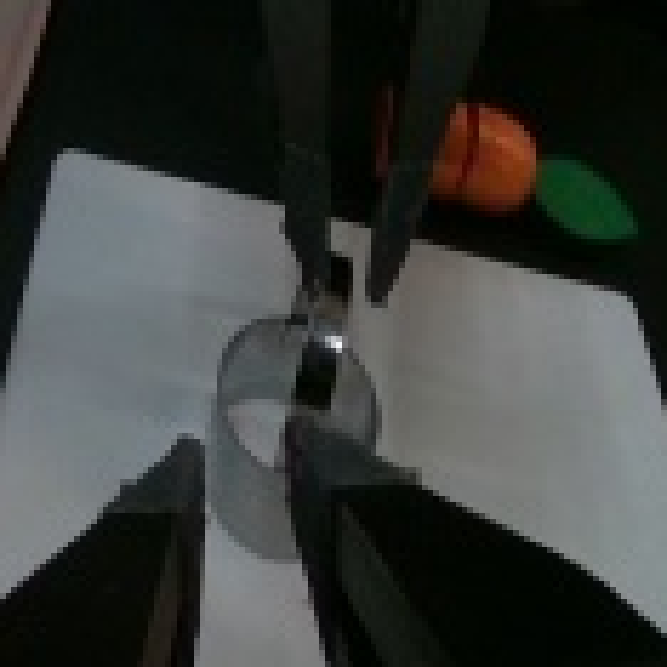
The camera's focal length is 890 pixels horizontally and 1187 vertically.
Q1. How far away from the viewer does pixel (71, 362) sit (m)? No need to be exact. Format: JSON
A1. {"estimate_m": 0.32}

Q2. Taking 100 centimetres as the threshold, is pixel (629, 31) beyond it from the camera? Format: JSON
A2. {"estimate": false}

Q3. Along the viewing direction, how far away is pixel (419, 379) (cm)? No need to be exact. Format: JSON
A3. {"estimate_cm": 37}

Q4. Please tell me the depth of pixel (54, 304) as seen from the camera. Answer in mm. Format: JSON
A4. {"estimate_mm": 332}

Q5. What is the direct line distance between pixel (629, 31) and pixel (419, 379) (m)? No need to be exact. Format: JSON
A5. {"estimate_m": 0.32}

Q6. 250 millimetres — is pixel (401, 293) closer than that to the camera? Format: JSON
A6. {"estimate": false}

